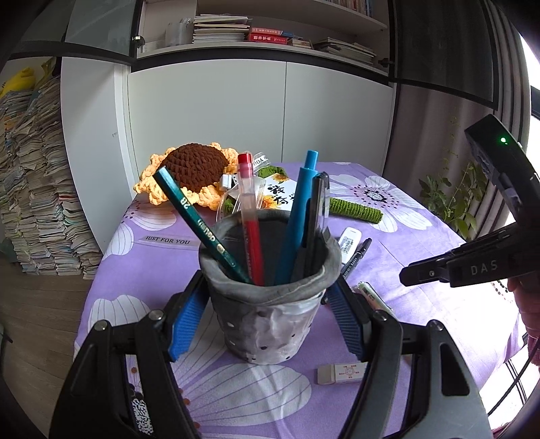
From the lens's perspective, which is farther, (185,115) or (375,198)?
(185,115)

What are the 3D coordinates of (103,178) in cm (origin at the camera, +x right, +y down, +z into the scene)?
(-54.2, -13.5, 49.6)

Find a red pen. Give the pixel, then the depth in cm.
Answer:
[250,216], 11.3 cm

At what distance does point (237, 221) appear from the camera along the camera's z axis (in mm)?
119

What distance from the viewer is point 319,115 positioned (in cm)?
66.9

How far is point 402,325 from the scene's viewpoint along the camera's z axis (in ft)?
0.222

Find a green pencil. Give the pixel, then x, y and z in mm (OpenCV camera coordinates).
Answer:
(192,219), at (-35, -1, 89)

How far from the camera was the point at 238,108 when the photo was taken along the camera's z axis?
0.585 meters

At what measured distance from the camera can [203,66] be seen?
474mm

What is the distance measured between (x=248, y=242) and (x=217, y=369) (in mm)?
105

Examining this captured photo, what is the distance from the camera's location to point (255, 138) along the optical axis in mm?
659

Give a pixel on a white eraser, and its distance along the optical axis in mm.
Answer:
(341, 373), 115 mm

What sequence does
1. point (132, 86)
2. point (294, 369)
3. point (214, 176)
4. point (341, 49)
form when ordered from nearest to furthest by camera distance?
point (294, 369)
point (214, 176)
point (132, 86)
point (341, 49)

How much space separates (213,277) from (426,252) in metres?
0.299

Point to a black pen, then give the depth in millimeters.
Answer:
(317,223), 99 millimeters

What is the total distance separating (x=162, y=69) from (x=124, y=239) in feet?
1.767

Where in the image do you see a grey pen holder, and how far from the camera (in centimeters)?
(270, 331), 9.3 centimeters

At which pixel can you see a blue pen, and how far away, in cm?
(297, 219), 10.8 cm

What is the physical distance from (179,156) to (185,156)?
0.013m

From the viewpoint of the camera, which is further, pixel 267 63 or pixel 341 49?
pixel 341 49

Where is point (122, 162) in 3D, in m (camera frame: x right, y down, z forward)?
(-0.459, -0.180, 0.497)

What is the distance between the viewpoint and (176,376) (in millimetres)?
111

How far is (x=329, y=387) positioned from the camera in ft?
0.369
